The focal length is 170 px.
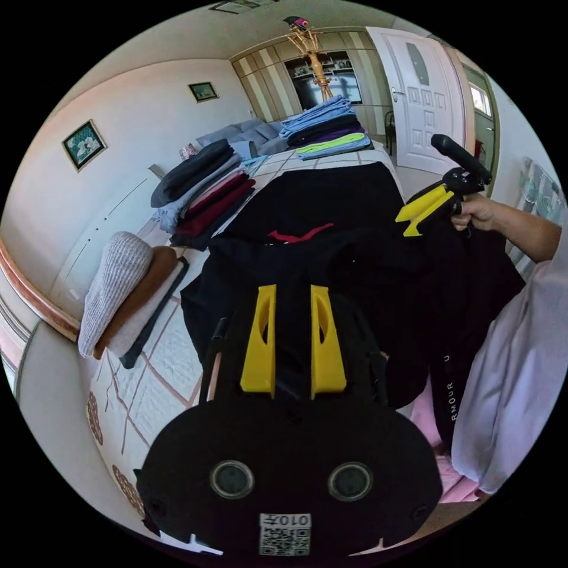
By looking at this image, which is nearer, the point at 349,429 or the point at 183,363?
the point at 349,429

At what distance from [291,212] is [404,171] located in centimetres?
266.5

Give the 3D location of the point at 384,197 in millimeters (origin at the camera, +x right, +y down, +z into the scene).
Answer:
(303, -282, 408)

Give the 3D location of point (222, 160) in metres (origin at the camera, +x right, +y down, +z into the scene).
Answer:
(-0.235, -0.480, 0.475)

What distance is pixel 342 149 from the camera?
0.718m

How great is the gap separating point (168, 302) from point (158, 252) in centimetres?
16.5

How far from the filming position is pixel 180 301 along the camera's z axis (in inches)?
17.78

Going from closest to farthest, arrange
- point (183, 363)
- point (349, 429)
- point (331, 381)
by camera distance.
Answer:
1. point (349, 429)
2. point (331, 381)
3. point (183, 363)

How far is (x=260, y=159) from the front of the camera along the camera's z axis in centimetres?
111.8

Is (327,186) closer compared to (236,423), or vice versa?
(236,423)

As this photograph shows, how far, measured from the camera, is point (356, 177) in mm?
505

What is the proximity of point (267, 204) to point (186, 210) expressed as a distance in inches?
11.37

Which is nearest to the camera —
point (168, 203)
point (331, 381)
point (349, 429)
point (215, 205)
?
point (349, 429)

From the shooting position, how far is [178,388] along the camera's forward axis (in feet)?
0.981

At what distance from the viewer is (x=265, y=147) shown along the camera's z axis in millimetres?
2114

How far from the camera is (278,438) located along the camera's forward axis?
4.0 centimetres

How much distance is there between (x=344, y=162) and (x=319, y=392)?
3.108ft

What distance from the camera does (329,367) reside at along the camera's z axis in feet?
0.223

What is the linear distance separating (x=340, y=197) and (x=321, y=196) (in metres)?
0.066

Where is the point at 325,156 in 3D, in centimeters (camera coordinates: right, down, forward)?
(23.6, -78.7, 77.6)

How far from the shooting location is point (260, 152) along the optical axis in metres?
2.019

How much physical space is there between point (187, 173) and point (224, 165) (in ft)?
0.494

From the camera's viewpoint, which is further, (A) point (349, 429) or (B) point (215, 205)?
(B) point (215, 205)
